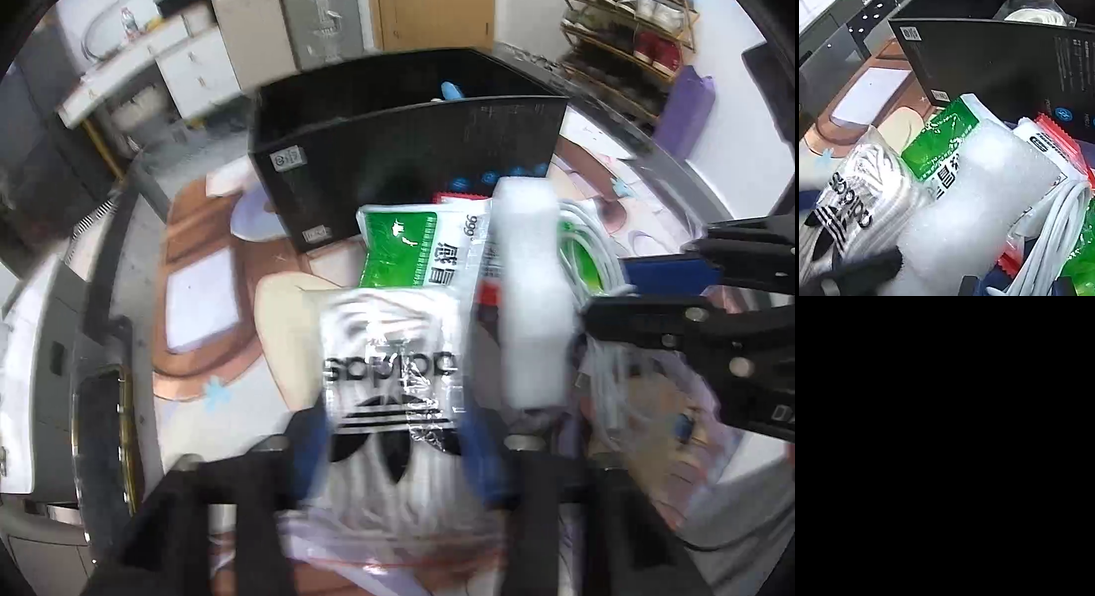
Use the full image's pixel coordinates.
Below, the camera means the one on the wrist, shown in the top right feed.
Question: If you measured straight from point (894, 196) to the white roll @ (1037, 12) with a ruler, what would you get?
Options: 11.4 cm | 17.8 cm | 27.6 cm
Answer: 17.8 cm

Question: Of point (961, 137) and the white roll @ (1037, 12), which is a longer way from the camera?
Options: point (961, 137) | the white roll @ (1037, 12)
Answer: the white roll @ (1037, 12)

Question: Between point (1012, 13) and point (1000, 165), what's closest to the camera?
Options: point (1012, 13) | point (1000, 165)
Answer: point (1000, 165)

